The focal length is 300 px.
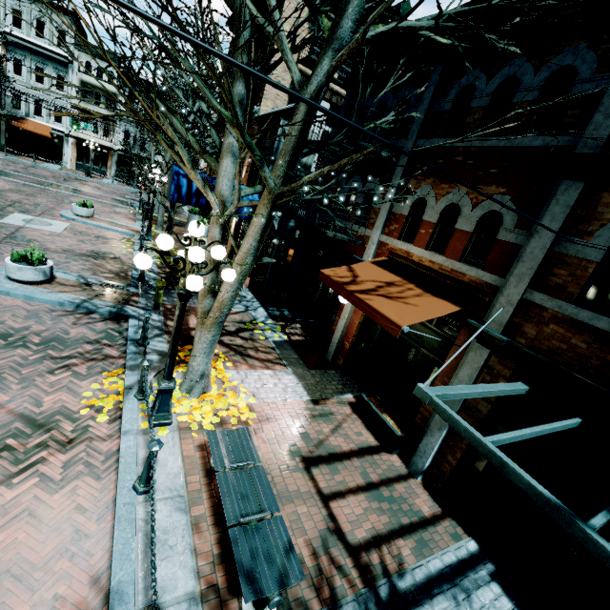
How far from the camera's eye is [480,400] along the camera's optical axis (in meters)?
5.46

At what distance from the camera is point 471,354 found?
218 inches

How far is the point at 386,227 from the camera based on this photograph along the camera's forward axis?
28.1 feet

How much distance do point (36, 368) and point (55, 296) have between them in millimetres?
3170

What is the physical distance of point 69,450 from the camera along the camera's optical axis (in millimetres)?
4738

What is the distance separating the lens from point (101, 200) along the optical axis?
75.8 ft

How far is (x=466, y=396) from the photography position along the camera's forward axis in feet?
12.7

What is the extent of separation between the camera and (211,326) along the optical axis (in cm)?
593

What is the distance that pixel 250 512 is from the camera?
402cm

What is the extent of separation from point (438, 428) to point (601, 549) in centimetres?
387

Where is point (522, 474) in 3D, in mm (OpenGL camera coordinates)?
(1859, -1444, -2604)

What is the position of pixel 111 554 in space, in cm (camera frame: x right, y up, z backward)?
(-232, -299, -366)

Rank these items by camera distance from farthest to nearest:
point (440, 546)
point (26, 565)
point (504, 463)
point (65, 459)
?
point (440, 546), point (65, 459), point (26, 565), point (504, 463)

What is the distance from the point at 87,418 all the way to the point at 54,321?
3690mm

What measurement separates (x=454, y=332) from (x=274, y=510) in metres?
5.01

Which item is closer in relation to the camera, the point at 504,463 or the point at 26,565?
the point at 504,463

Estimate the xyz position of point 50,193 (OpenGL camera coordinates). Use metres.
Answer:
(-16.79, 7.34, -20.16)

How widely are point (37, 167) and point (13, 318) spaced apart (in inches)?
1207

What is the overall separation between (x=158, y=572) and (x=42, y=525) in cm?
159

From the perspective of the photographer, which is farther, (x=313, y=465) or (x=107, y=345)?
(x=107, y=345)

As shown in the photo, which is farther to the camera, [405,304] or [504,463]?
[405,304]

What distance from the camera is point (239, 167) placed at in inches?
182

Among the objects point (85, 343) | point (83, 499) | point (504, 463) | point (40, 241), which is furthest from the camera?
point (40, 241)
